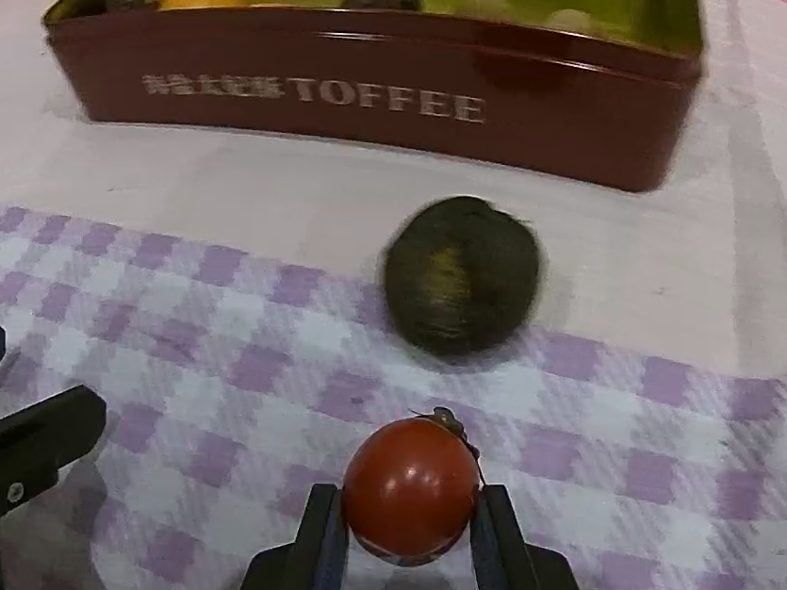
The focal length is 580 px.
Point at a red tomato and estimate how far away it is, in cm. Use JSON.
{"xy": [412, 481], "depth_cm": 11.0}
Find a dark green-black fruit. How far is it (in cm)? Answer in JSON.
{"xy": [459, 277], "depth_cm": 13.0}
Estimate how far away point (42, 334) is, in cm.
16.0
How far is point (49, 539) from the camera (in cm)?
13.1
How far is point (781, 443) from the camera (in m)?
0.125
